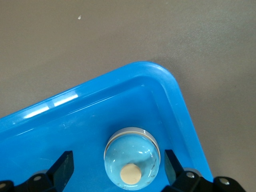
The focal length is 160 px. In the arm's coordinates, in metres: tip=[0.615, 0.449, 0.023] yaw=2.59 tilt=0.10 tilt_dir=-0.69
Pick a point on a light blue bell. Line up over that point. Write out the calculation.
Light blue bell: pixel (132, 156)
Where the gripper would land: (118, 152)
Error right in the picture ~ 0.015 m
Error up in the picture ~ 0.004 m
Picture right, in the arm's axes = (cos(yaw), sin(yaw)) = (cos(2.59), sin(2.59)) = (-0.852, 0.524)
Picture up, in the arm's axes = (-sin(yaw), cos(yaw)) = (-0.524, -0.852)
Move = error right * picture right + error up * picture up = 0.015 * (-0.852, 0.524) + 0.004 * (-0.524, -0.852) = (-0.015, 0.004) m
New position = tip + move = (0.615, 0.449) + (-0.015, 0.004) = (0.600, 0.453) m
Distance to move = sqrt((-0.015)**2 + 0.004**2) = 0.016 m
Lined up already (within 0.02 m)? 0.016 < 0.02, so yes
